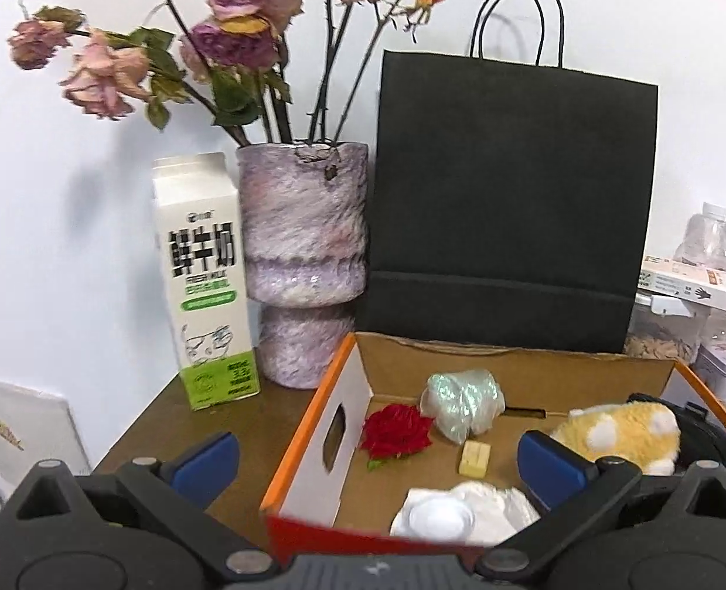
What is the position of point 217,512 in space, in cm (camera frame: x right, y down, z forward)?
(-10.6, 15.3, 27.3)

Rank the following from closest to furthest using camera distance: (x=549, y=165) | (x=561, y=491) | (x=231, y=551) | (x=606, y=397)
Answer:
(x=231, y=551), (x=561, y=491), (x=549, y=165), (x=606, y=397)

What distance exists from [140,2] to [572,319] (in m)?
0.647

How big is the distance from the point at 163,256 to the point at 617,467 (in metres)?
0.353

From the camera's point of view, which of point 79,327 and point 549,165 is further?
point 79,327

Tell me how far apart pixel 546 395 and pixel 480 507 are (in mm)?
162

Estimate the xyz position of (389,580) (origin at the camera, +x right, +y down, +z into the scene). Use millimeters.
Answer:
(4, 40, 53)

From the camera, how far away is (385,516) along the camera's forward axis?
0.912 feet

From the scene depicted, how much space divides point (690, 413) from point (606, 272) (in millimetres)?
154

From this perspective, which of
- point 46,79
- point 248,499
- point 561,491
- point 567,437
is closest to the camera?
point 561,491

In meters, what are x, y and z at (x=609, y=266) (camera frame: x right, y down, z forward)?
(0.224, -0.029, 0.354)

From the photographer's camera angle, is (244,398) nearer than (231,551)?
No

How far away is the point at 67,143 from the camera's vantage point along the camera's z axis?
50.3 cm

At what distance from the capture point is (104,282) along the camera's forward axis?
22.20 inches

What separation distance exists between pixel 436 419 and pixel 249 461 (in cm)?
15.9

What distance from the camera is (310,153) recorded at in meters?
0.354

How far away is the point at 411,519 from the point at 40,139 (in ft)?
2.298

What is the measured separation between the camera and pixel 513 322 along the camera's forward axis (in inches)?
15.21

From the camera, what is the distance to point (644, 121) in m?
0.303

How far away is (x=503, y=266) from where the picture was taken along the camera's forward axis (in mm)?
377

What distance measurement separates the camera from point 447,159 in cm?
35.9

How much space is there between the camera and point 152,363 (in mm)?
595

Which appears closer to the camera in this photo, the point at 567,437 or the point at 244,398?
the point at 567,437
